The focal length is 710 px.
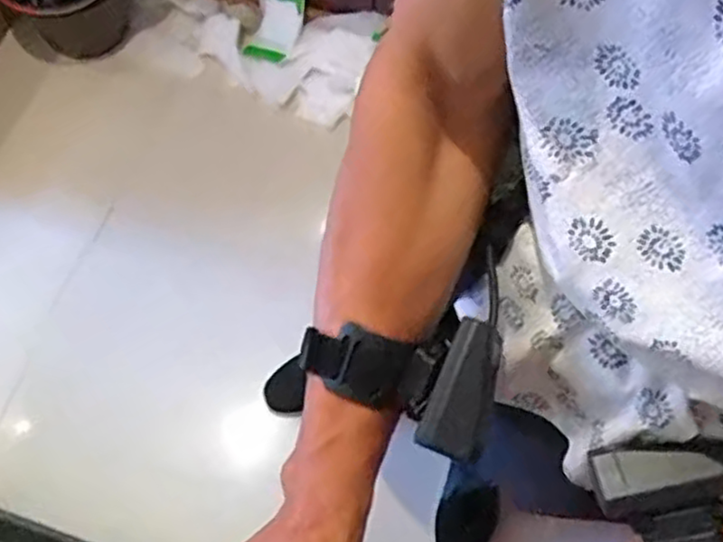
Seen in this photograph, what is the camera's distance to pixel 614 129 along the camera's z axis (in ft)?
0.92

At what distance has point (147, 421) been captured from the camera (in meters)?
1.52

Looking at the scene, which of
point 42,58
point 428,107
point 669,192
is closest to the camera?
point 669,192

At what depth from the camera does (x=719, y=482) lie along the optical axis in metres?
0.33

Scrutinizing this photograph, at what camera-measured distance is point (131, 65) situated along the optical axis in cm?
156.8

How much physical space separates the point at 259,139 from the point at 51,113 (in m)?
0.46

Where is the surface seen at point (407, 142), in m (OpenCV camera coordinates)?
(0.022, -0.062, 0.337)

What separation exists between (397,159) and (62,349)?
4.156 ft

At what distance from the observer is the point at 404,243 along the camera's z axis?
348mm

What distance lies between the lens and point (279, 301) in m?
1.62

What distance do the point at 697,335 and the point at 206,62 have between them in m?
1.45

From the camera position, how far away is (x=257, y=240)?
1.54 meters

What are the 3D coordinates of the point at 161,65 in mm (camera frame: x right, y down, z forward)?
(-450, -461, 1563)

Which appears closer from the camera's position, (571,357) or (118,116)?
(571,357)

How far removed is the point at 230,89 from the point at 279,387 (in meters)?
0.68

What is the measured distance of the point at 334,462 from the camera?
13.73 inches

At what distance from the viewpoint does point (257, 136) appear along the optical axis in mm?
1524

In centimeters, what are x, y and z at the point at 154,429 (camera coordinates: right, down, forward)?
(-44.8, 34.3, 152.7)

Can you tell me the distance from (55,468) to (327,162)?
33.35 inches

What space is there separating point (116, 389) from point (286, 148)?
62.8 centimetres

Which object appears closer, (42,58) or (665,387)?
(665,387)

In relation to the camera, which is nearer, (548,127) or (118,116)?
(548,127)

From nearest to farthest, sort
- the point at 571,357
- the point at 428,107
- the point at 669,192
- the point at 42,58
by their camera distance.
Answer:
the point at 669,192 → the point at 428,107 → the point at 571,357 → the point at 42,58
